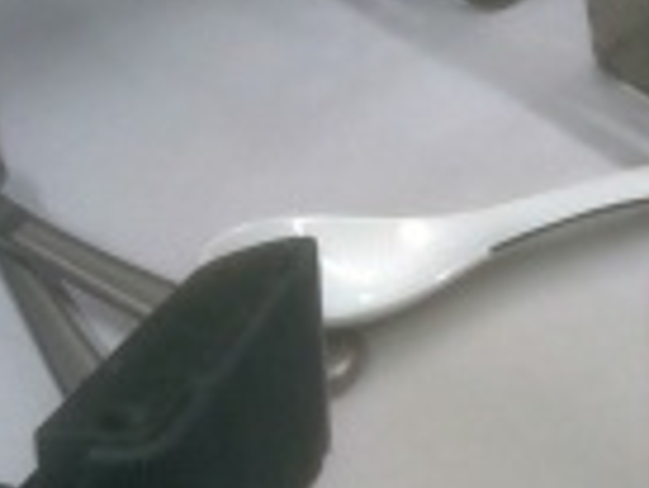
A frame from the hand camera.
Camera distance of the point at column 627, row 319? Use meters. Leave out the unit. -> 0.231
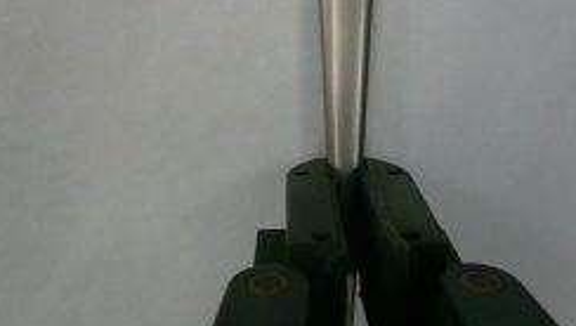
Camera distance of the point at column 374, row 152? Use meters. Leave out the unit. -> 0.099
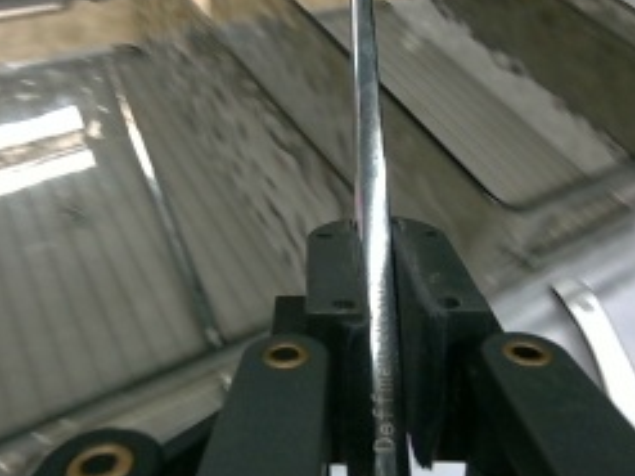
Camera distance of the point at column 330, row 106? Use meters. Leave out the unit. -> 0.263
